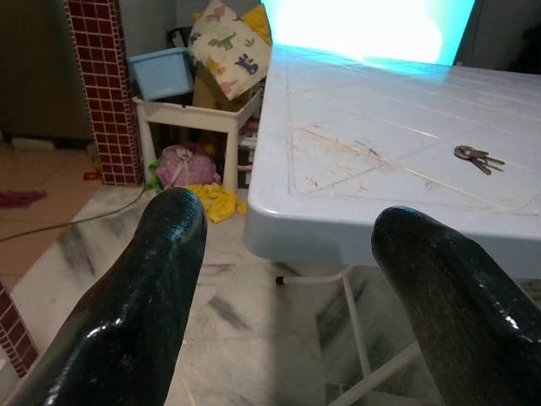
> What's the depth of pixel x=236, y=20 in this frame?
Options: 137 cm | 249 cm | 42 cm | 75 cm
137 cm
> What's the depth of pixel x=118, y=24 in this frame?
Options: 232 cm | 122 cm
122 cm
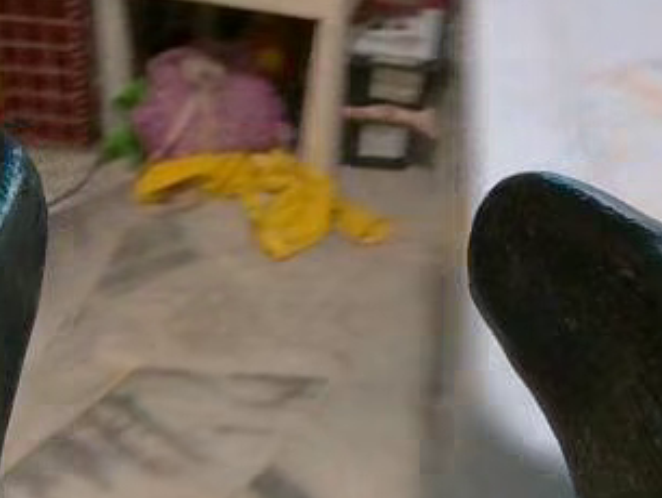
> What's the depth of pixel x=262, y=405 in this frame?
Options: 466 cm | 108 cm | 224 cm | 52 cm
108 cm
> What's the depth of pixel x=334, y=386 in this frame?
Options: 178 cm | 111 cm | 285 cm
111 cm
